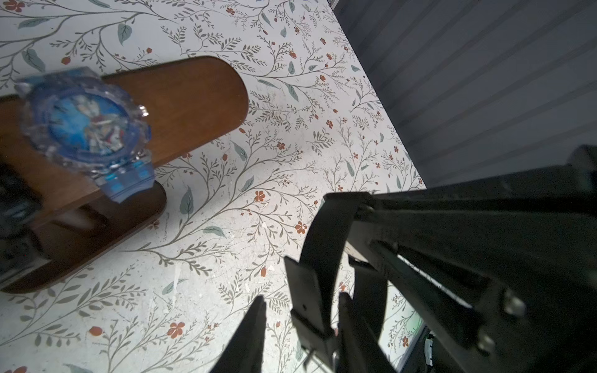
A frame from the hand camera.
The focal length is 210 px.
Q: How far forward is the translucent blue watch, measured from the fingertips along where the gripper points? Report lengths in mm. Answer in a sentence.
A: The gripper's remaining advance to be level with the translucent blue watch is 23 millimetres.
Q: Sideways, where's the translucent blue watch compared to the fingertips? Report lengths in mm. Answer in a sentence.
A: Measured left/right from the fingertips, the translucent blue watch sits 86 millimetres left.
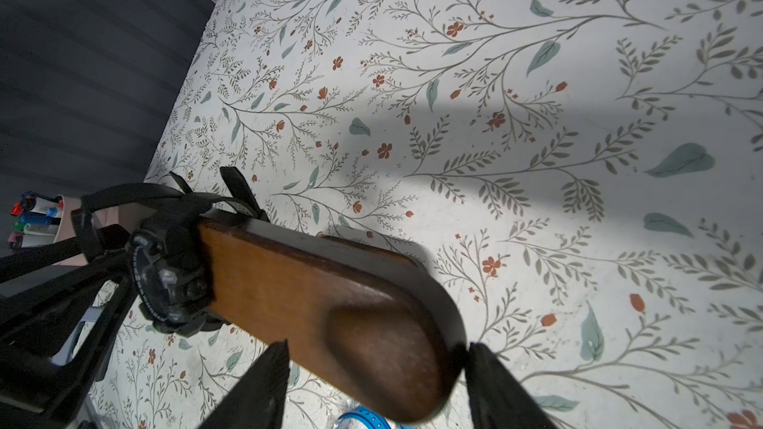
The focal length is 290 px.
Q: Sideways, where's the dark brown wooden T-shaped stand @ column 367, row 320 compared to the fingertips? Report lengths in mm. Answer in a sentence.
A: Measured left/right from the fingertips, the dark brown wooden T-shaped stand sits 4 millimetres left.
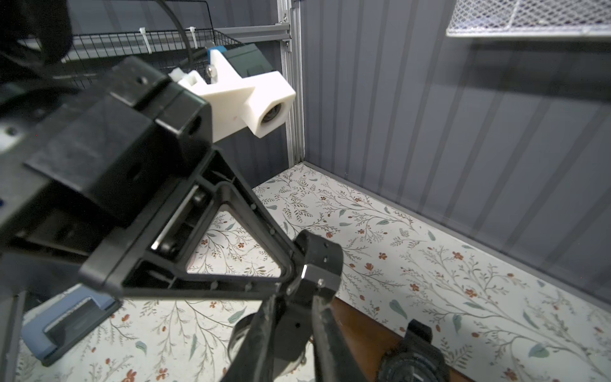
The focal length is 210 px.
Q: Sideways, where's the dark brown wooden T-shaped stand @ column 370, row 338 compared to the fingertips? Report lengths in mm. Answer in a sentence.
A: Measured left/right from the fingertips, the dark brown wooden T-shaped stand sits 66 millimetres right.
